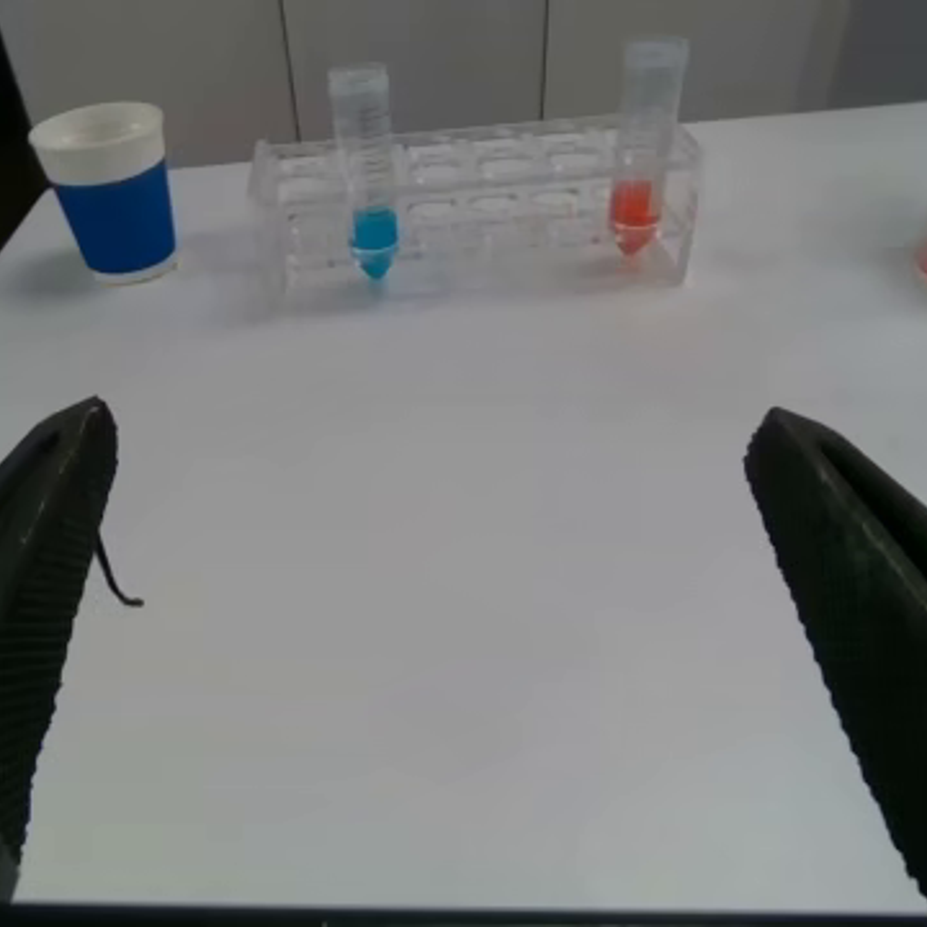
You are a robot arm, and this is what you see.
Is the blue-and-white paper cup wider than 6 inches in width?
no

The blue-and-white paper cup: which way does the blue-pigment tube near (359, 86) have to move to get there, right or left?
left

